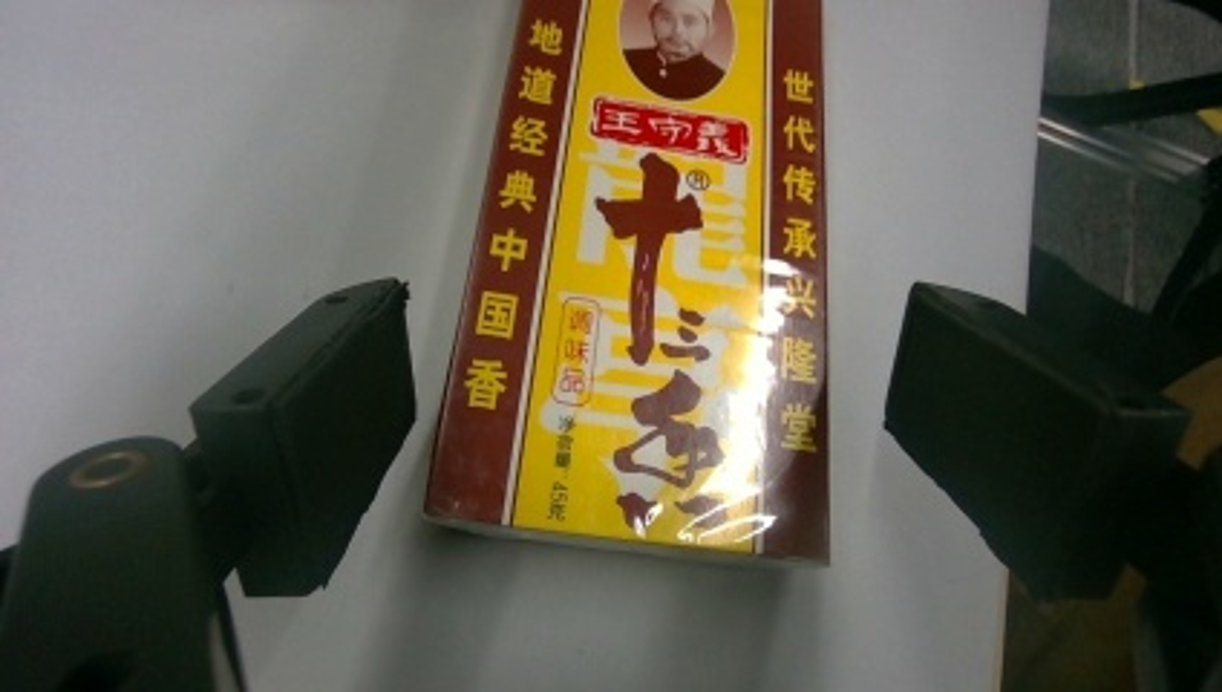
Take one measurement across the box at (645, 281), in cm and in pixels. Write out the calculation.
Physical size ≈ 5.9 cm
Opposite edges: (468, 281), (825, 281)
Size in the image = 825 - 468 = 357 px
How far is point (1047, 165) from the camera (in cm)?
102.7
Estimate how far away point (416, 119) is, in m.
0.131
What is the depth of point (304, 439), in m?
0.064
